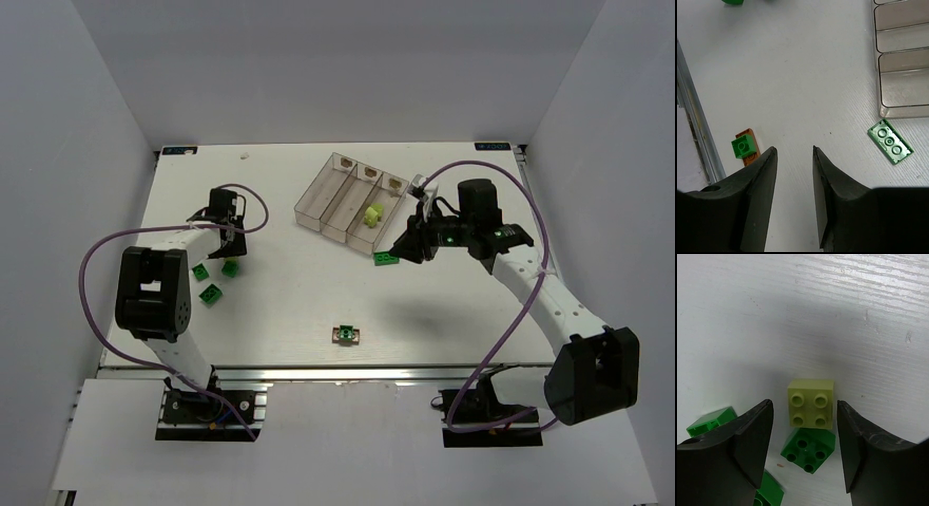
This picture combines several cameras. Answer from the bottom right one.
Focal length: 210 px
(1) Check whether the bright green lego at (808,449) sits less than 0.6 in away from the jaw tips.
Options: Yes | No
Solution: No
